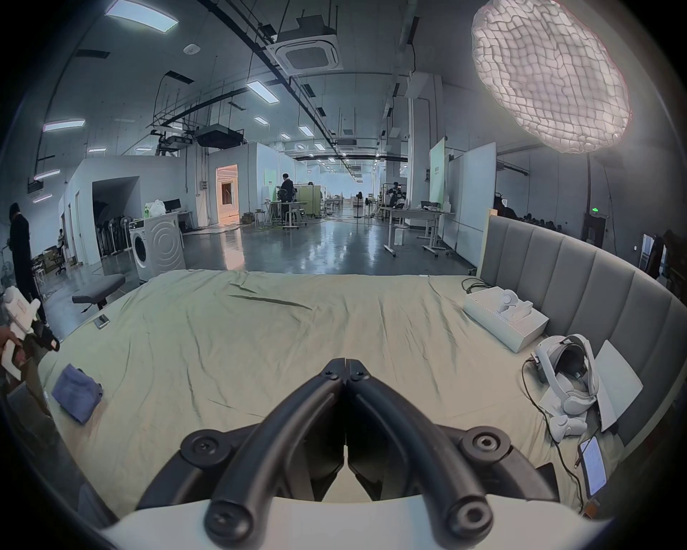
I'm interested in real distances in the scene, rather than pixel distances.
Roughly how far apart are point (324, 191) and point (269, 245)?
353.9 centimetres

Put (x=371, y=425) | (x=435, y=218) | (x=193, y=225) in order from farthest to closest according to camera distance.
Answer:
(x=193, y=225)
(x=435, y=218)
(x=371, y=425)

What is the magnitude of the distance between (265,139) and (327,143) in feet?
7.920

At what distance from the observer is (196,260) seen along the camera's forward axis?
298.7cm

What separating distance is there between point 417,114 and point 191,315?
668.1cm

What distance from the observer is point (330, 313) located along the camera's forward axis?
0.688 meters

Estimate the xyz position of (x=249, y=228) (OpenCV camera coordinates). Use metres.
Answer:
(-2.812, -1.398, 5.642)

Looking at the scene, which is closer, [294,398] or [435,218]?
[294,398]

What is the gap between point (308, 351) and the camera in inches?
20.07

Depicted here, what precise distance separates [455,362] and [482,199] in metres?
2.749

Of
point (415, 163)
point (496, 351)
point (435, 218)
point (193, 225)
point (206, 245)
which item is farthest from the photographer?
point (193, 225)

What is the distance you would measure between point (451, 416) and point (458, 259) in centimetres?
330.5

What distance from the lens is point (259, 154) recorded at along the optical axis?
233.54 inches

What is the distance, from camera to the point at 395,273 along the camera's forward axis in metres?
2.449

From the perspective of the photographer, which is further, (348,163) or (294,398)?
(348,163)

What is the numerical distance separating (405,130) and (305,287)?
711.0 cm

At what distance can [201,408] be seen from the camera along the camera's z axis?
0.301 metres

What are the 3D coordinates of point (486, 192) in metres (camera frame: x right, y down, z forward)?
(1.907, -1.100, 2.142)

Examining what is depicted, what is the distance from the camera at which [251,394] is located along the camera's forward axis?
0.363 metres

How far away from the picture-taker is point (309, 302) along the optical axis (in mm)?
757

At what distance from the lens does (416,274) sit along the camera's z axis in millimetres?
2422

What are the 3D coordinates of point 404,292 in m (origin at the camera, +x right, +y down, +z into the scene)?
(0.258, 0.073, 0.840)

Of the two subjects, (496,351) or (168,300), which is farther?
(168,300)
